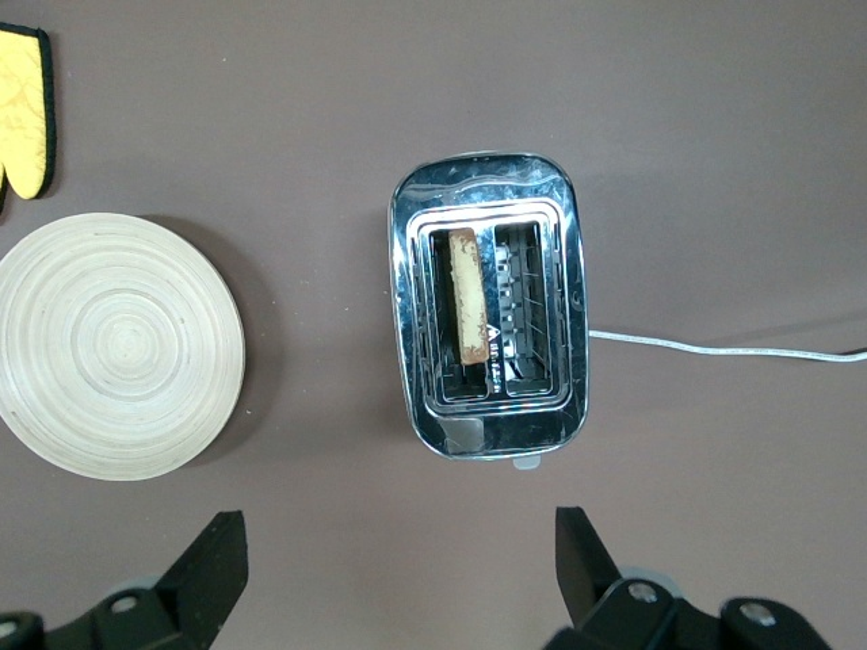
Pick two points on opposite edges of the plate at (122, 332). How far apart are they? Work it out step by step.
True size ≈ 30.4 cm
Edges: (122, 215), (122, 480)
Size in pixels = 480 - 215 = 265 px
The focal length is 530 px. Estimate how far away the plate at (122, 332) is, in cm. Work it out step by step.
Distance from the camera = focal length × true size / size in pixels = 530 × 30.4 / 265 = 60.8 cm
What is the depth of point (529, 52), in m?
0.568
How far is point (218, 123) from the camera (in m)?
0.589
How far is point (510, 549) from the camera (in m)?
0.642
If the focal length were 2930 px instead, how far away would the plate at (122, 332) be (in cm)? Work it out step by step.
Distance from the camera = focal length × true size / size in pixels = 2930 × 30.4 / 265 = 336.1 cm
